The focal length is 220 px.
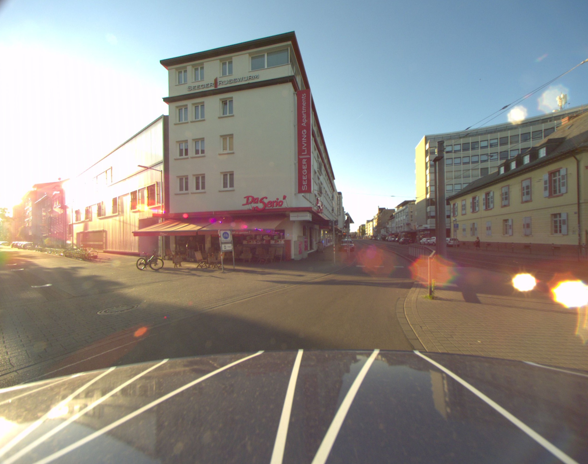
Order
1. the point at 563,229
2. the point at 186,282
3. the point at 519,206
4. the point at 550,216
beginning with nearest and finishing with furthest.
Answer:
the point at 186,282 → the point at 563,229 → the point at 550,216 → the point at 519,206

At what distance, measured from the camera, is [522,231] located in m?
24.8

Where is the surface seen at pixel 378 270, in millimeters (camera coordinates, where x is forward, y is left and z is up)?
(11489, -4394, -2019)

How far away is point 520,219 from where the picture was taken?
25.2 m

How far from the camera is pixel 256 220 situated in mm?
15588

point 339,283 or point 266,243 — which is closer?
point 339,283

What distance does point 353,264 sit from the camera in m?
14.3

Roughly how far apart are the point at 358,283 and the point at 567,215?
25.2 m

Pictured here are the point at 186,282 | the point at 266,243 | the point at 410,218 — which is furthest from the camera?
the point at 410,218

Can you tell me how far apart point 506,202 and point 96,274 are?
134 feet

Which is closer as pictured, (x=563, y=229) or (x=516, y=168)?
(x=563, y=229)

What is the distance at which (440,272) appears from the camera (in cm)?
885

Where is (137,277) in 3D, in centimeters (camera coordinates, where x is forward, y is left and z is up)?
(1113, 762, -224)

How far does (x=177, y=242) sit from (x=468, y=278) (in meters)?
19.1

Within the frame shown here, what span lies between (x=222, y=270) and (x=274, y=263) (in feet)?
11.4

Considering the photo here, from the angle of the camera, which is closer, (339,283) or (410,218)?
(339,283)

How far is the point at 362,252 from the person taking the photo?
2437 cm

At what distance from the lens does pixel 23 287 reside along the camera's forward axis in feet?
31.3

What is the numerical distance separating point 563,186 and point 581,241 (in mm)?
5276

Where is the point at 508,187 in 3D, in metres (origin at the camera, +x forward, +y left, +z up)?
(27.09, -26.54, 5.54)

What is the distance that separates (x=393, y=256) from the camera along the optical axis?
1906 cm

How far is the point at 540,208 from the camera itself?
879 inches

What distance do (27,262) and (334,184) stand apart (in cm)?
5156
